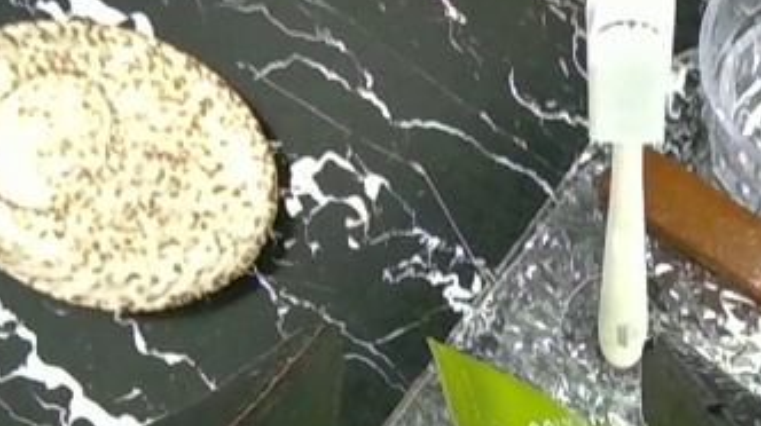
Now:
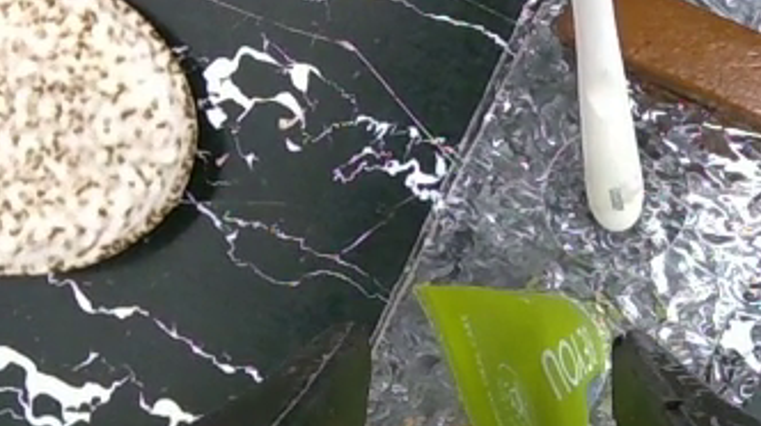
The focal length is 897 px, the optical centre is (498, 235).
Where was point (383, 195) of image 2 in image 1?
[422, 300]
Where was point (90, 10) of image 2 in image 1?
[209, 98]
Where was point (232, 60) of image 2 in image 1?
[317, 161]
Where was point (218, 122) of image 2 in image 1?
[294, 211]
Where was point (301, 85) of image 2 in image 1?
[371, 194]
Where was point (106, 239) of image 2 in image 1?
[175, 290]
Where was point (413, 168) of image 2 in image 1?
[453, 282]
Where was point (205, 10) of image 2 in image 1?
[304, 116]
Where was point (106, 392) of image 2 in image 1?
out of view
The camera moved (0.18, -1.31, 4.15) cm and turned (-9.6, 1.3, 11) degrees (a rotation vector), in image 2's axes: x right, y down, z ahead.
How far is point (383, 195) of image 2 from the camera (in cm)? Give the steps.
In image 1: (422, 300)
Lens distortion: small
Corrected for the turn = (422, 300) rotated by (9.6, -1.3, -11) degrees = (401, 166)
Disparity in y = 166 − 195 = -29 px
Pixels from centre = 166 − 235 = -69 px
Depth = (focal length × move down − pixels from centre × move ahead) / disparity = (897 × (-1.31) − (-69) × 4.15) / (-29) = (-1175.07 − (-286.35)) / (-29) = -888.72 / (-29) = 30.6 cm
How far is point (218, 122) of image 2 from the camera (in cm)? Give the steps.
In image 1: (294, 211)
Lens distortion: small
Corrected for the turn = (294, 211) rotated by (9.6, -1.3, -11) degrees = (254, 101)
Disparity in x = 254 − 218 = 36 px
Pixels from centre = 254 − 498 = -244 px
Depth = (focal length × move right − pixels from centre × move ahead) / disparity = (897 × 0.18 − (-244) × 4.15) / 36 = (161.46 − (-1012.6)) / 36 = 1174.06 / 36 = 32.6 cm
